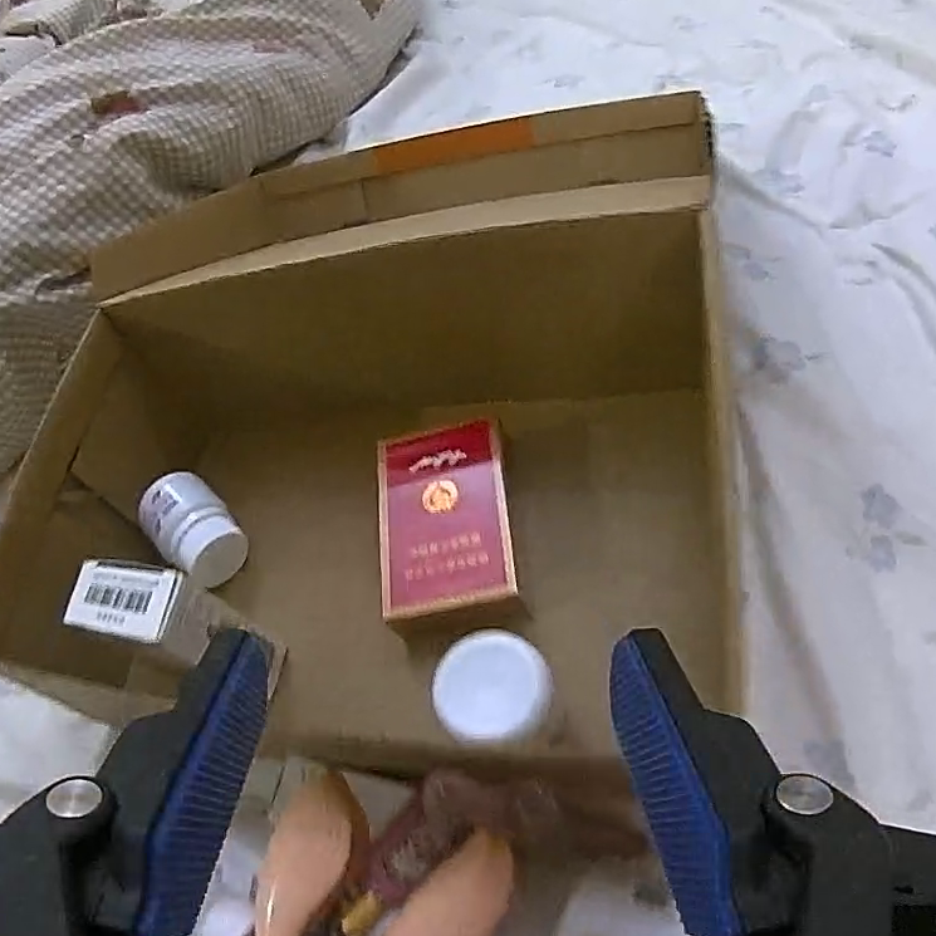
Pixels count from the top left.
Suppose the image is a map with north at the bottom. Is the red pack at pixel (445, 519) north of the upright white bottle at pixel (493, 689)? no
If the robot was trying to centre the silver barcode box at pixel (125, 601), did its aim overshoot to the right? yes
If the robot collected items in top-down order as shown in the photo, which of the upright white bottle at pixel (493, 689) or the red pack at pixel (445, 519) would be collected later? the upright white bottle
